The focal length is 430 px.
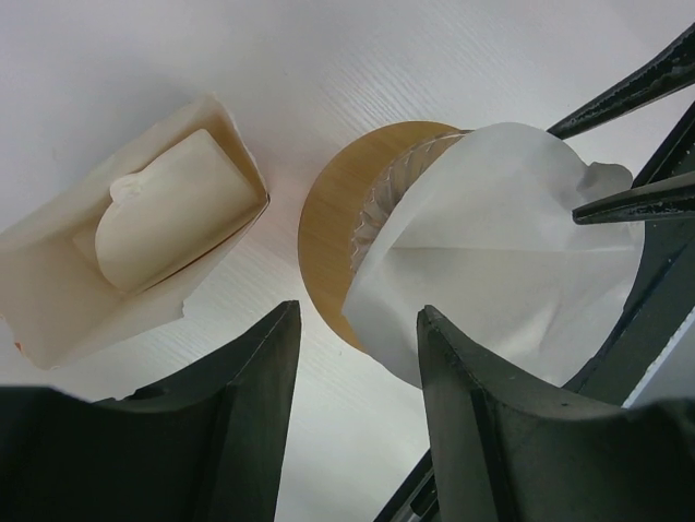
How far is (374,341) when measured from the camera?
0.16m

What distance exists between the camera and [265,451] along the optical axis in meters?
0.10

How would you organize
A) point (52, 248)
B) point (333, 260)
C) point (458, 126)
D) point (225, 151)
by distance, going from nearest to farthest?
point (333, 260) → point (225, 151) → point (52, 248) → point (458, 126)

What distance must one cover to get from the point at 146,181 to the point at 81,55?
145 mm

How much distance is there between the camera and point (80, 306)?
24.6 centimetres

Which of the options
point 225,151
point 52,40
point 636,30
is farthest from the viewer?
point 636,30

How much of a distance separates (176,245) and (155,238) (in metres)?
0.02

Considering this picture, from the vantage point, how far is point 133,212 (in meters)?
0.23

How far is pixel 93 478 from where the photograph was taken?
42mm

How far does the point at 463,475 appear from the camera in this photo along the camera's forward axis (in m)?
0.08

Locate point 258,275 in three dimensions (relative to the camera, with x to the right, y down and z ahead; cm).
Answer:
(-7.0, 1.1, 33.4)

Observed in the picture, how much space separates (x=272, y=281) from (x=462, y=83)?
0.22 metres

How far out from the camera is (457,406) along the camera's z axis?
3.40 inches

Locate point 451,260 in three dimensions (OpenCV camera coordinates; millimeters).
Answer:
(41, 0, 170)

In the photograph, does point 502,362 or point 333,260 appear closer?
point 502,362

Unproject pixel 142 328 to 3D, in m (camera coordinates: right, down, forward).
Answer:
(-0.099, 0.032, 0.206)

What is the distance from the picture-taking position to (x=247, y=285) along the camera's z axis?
33.3 centimetres

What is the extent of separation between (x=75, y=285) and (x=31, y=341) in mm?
67

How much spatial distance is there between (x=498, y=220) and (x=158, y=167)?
16.3cm

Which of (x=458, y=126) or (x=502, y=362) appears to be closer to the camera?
(x=502, y=362)

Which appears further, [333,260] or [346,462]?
[346,462]

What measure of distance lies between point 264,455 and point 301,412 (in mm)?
271

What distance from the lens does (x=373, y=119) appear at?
13.20 inches
